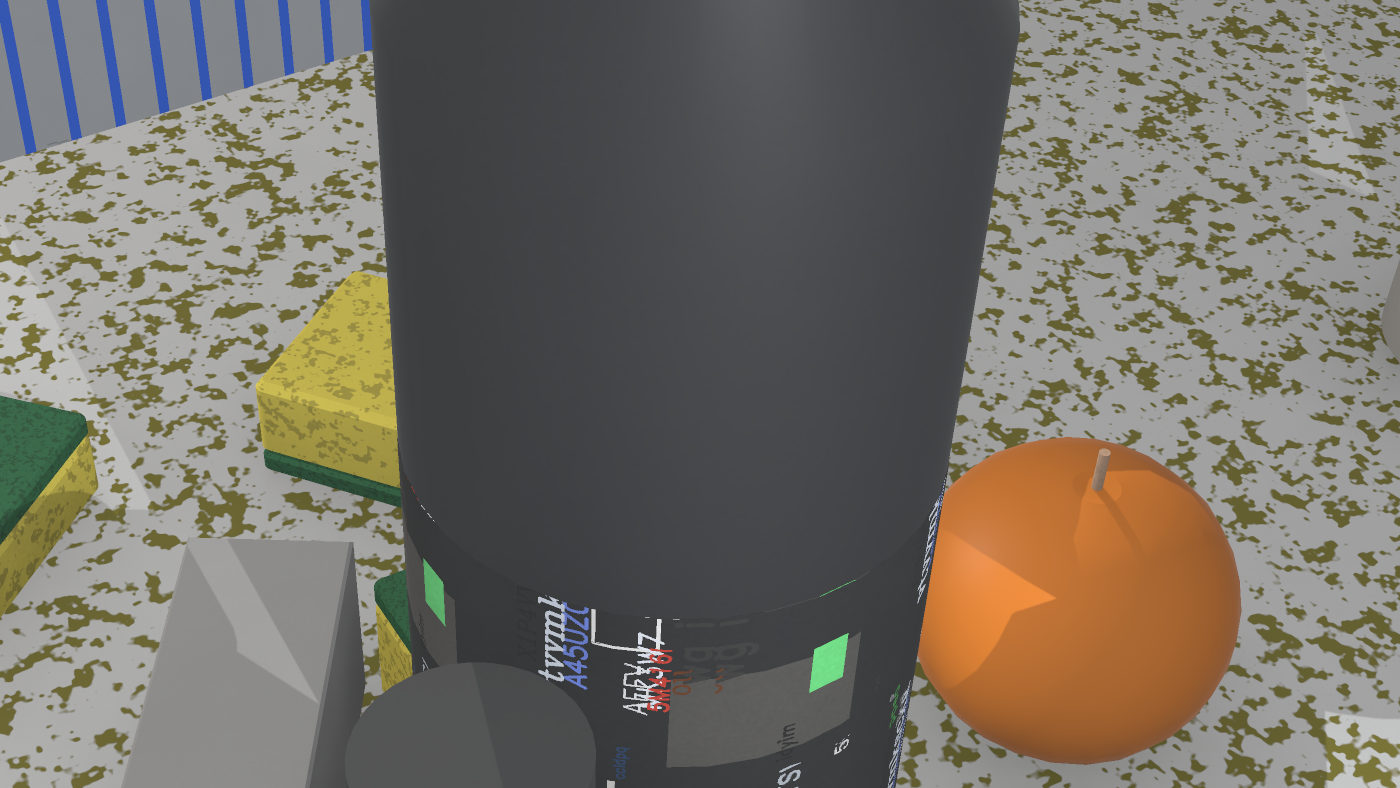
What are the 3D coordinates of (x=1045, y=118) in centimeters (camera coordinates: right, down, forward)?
(11.8, -9.4, 69.6)

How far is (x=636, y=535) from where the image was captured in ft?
0.93

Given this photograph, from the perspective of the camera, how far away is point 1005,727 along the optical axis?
17.72 inches

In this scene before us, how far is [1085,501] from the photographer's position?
1.455 ft

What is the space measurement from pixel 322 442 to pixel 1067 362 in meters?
0.22

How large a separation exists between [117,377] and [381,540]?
102 mm

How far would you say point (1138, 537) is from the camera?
438 millimetres

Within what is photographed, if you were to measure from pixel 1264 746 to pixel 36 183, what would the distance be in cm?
40.4

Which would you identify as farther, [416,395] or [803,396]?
[416,395]

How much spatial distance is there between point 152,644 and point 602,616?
233mm

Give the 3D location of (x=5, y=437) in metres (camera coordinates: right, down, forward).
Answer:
(-0.173, 0.011, 0.509)

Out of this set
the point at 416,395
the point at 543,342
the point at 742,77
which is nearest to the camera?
the point at 742,77

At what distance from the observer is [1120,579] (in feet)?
1.42

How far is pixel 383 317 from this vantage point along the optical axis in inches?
21.52

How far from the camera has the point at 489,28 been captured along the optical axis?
24.8 centimetres

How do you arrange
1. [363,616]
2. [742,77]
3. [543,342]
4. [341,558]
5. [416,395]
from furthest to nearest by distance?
[363,616] → [341,558] → [416,395] → [543,342] → [742,77]

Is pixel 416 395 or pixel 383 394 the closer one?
pixel 416 395

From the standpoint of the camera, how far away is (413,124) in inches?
10.30

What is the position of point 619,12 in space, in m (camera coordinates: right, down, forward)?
(-0.009, -0.045, 0.241)

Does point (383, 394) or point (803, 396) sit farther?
point (383, 394)

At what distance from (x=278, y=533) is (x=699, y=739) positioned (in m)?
0.24

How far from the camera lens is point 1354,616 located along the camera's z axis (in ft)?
1.70

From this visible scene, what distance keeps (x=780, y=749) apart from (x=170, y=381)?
0.997ft
